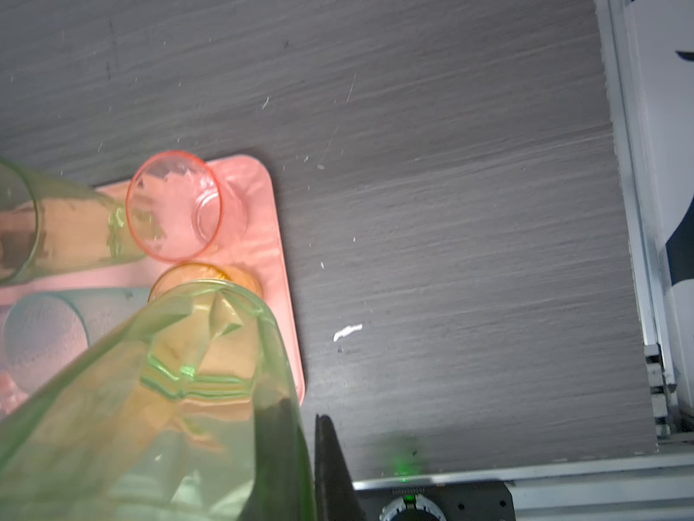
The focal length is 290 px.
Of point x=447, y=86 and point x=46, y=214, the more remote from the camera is point x=447, y=86.
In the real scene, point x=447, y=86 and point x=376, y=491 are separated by 16.0 inches, point to point.
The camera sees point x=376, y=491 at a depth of 12.6 inches.
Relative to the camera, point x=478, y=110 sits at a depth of 12.1 inches.
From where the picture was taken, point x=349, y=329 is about 12.4 inches away.
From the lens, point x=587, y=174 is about 12.2 inches away.
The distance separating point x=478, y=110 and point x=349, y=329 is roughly 9.7 inches.
